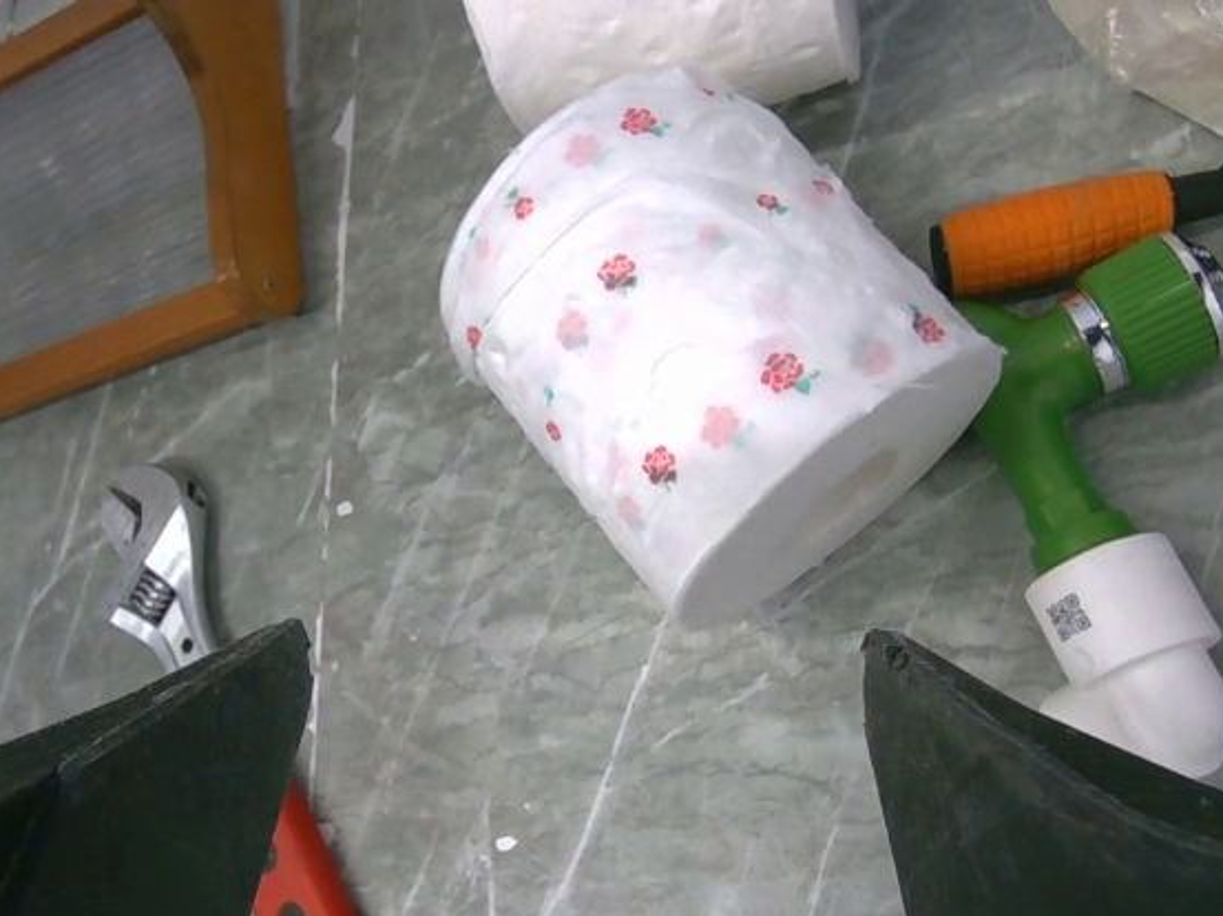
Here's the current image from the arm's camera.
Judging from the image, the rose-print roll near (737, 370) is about 141 mm long.
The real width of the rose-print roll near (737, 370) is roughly 101 mm.
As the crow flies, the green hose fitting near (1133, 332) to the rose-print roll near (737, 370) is 116 mm.
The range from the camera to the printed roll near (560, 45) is 278 mm.
